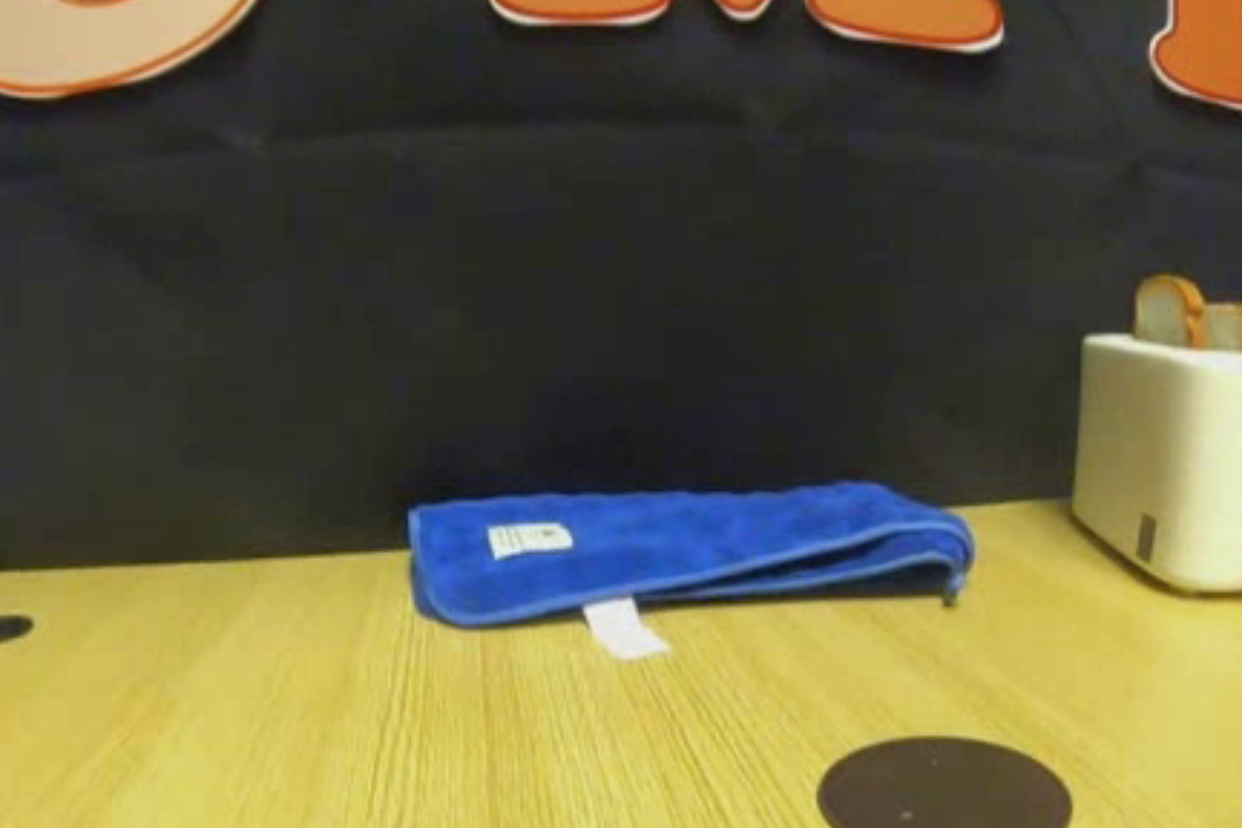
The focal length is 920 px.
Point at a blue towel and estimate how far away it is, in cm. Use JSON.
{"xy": [518, 559], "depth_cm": 58.3}
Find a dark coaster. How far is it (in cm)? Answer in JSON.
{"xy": [953, 803], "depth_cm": 30.6}
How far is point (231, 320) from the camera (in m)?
0.60
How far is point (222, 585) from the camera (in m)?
0.62
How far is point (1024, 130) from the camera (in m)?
0.55
